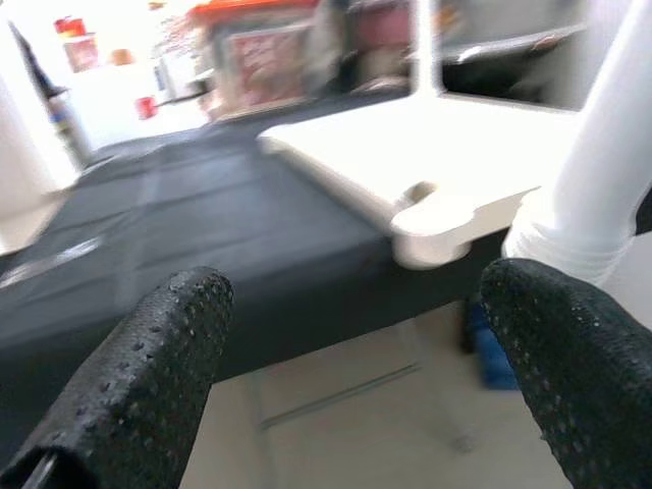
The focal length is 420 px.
1. What's the distance from my viewpoint to point <203, 393>, in cm? Reply in plain English.
Along the camera's viewing axis, point <203, 393> is 7.9 cm out.
2. I need the actual distance from point <332, 472> to point <285, 227>, not the on-screen one. I need it in cm. Reply in plain English.
Between point <332, 472> and point <285, 227>, the distance is 65.3 cm.
3. Camera-to-point <562, 447> range, in cm? Reply in plain English.
Point <562, 447> appears at a camera distance of 7.1 cm.
4. Estimate the distance from the camera to point <183, 399>. I need it in cm. Reply in plain English.
In camera coordinates, point <183, 399> has a depth of 7.0 cm.
5. Depth check: is point <332, 472> in front of point <552, 419> from the camera's point of view? Write 1 for yes and 0 for no.
0
6. What is the distance between point <203, 393> and point <187, 260>, measured point to point, in cm? Reply in plain English.
A string stretched from point <203, 393> to point <187, 260> would measure 32.1 cm.
7. distance camera point <187, 260>
I need it in cm. Reply in plain English.
The distance between the lens and point <187, 260> is 38.2 cm.
